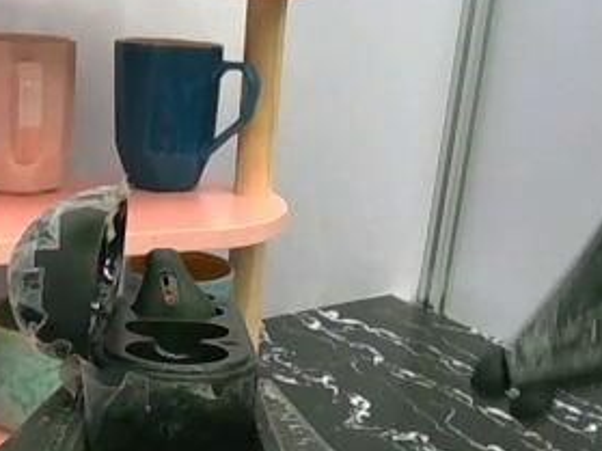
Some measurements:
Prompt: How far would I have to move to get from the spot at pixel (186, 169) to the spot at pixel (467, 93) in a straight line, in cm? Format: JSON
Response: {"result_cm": 49.0}

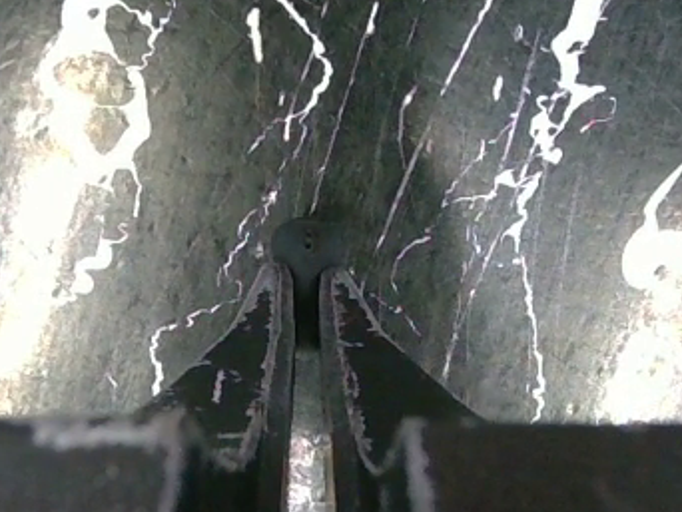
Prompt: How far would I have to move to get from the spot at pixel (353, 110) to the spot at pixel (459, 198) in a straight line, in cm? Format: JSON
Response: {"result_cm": 2.9}

